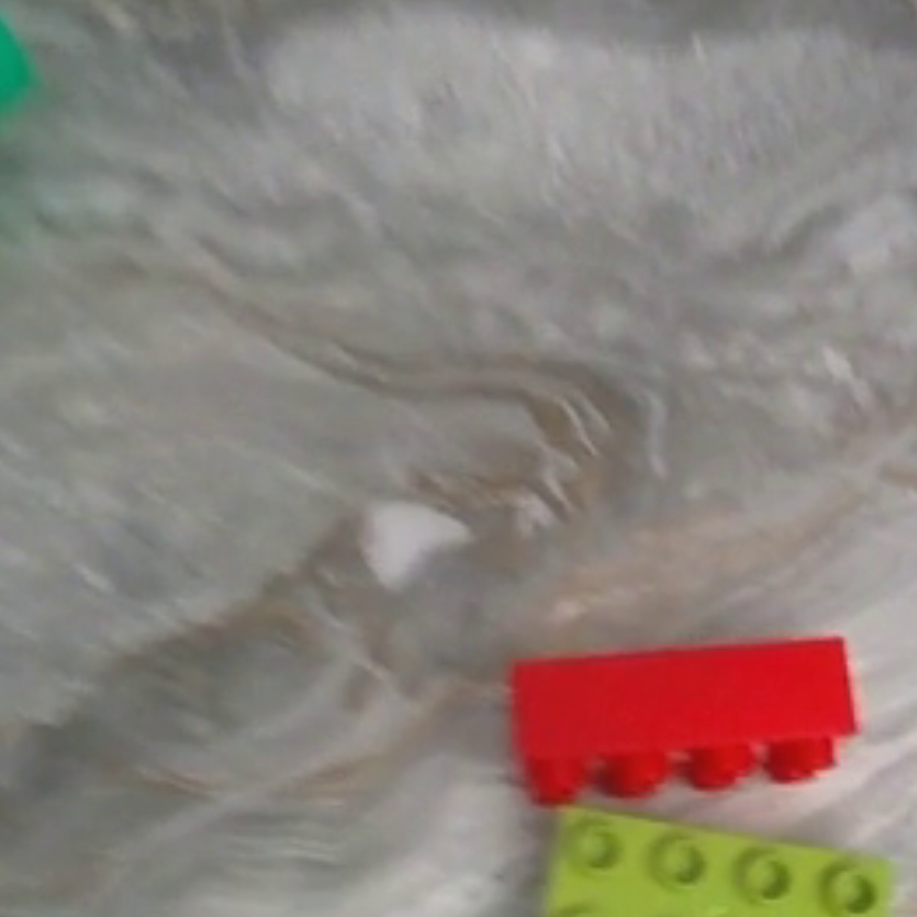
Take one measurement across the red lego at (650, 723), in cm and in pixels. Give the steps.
Real size ≈ 6.4 cm
Edges: (511, 735), (856, 706)
Size in the image = √((856 - 511)² + (735 - 706)²) = 346 px
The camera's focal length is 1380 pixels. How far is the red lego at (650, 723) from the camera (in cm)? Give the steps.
Distance from the camera = focal length · real size / size in the image = 1380 · 6.4 / 346 = 25.5 cm
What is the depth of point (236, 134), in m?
0.320
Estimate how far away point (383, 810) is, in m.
0.273
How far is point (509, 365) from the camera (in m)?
0.306
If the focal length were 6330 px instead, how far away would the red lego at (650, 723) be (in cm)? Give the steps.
Distance from the camera = focal length · real size / size in the image = 6330 · 6.4 / 346 = 117.1 cm
